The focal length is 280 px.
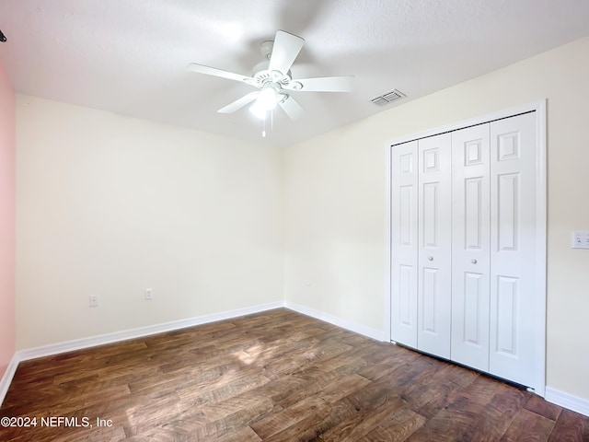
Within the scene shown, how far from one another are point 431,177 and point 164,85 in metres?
2.61

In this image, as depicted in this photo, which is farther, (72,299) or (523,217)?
(72,299)

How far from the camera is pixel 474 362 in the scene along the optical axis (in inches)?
93.3

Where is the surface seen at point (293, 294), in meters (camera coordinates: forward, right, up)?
(4.27, -0.02, -1.13)

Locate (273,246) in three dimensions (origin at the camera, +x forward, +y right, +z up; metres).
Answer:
(4.34, -0.33, -0.40)

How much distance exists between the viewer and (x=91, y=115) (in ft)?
9.57

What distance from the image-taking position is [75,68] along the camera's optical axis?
2.19 meters

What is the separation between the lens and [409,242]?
9.30 feet

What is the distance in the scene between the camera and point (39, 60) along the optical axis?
6.79 ft

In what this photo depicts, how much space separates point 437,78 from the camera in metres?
2.36

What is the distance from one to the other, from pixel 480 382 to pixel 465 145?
1.97 metres

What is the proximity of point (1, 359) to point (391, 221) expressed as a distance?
353 centimetres

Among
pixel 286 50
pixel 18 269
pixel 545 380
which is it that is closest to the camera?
pixel 286 50

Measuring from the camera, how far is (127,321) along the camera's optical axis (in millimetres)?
3100

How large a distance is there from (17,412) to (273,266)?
297 cm

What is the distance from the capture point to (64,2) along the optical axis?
61.2 inches

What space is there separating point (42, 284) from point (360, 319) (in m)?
3.33

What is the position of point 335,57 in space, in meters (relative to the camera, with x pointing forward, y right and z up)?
(2.05, 0.31, 1.22)

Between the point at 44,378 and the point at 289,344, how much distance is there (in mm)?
2105

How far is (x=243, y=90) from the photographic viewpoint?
2.53 m

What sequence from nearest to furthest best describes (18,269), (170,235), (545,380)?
(545,380), (18,269), (170,235)

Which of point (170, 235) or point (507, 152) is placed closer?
point (507, 152)

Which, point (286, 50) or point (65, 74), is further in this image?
point (65, 74)
